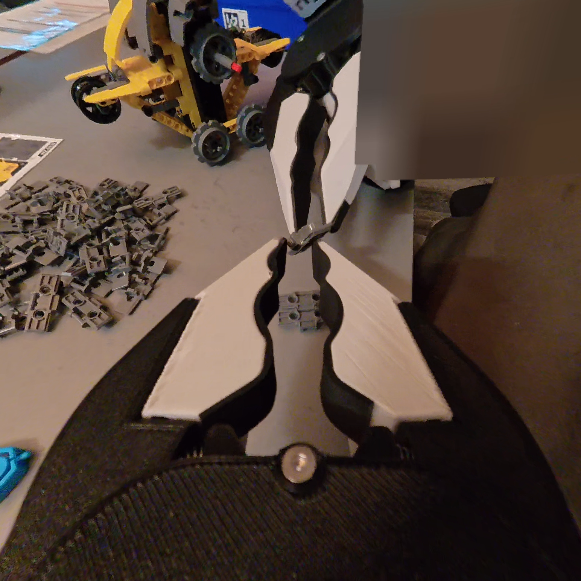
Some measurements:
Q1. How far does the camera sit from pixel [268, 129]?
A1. 0.196 m.

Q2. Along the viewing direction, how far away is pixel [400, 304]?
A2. 0.093 m.

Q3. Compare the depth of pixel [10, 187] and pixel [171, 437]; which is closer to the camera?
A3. Pixel [171, 437].

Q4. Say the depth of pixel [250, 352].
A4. 0.079 m.

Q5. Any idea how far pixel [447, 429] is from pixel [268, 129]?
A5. 0.196 m.

